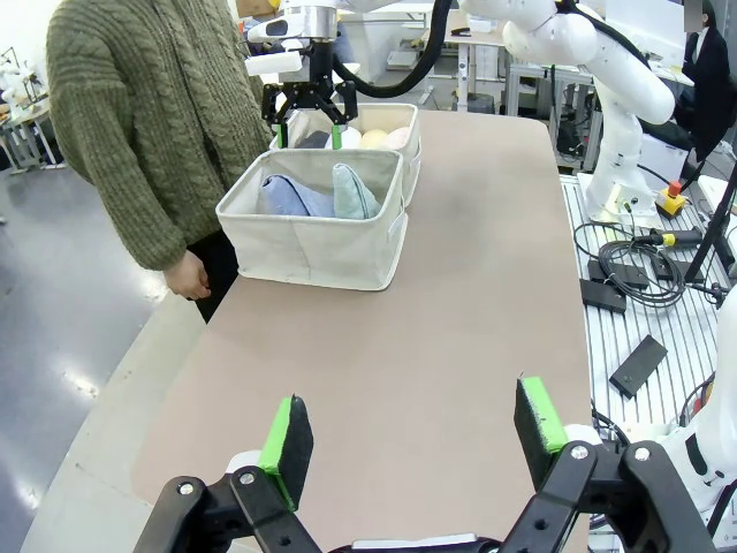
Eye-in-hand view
[INFO] depth of the olive knitted sweater at (150, 114) (cm): 62.6
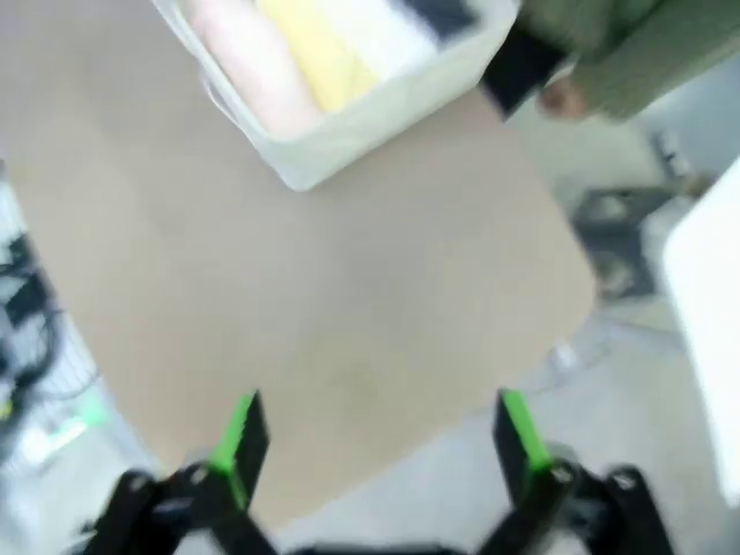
[INFO] depth of the pale yellow roll at (319, 51) (cm): 38.7
